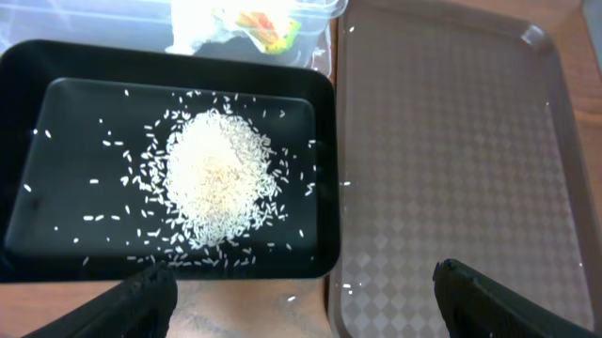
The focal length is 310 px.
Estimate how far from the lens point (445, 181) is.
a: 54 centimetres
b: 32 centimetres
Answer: b
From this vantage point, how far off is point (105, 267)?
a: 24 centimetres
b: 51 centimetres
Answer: a
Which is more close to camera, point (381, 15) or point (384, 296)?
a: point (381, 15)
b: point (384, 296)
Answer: b
